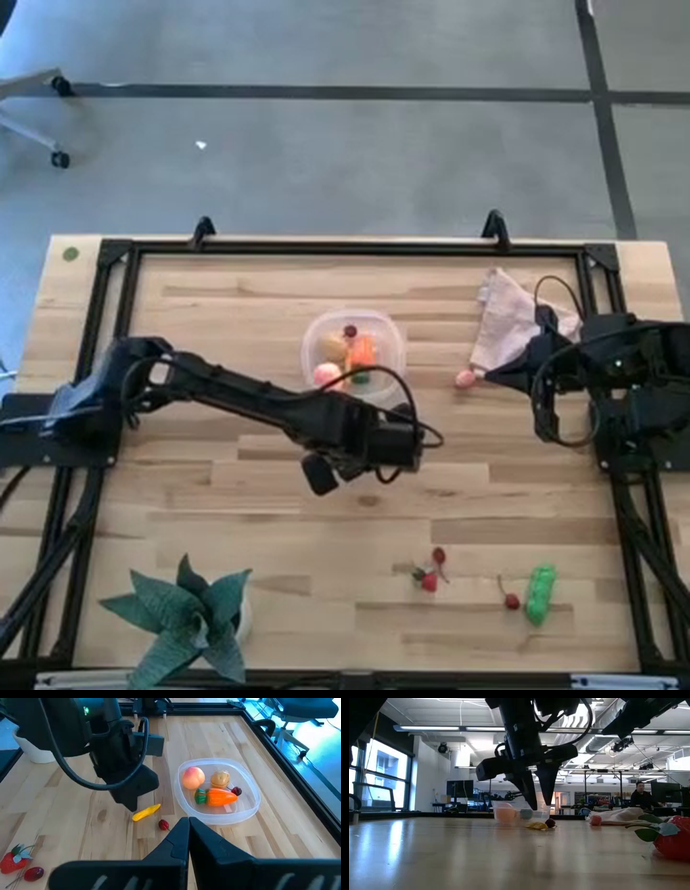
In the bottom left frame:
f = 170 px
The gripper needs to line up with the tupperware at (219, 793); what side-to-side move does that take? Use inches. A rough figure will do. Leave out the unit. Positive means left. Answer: -3
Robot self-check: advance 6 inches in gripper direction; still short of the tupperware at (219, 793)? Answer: Yes
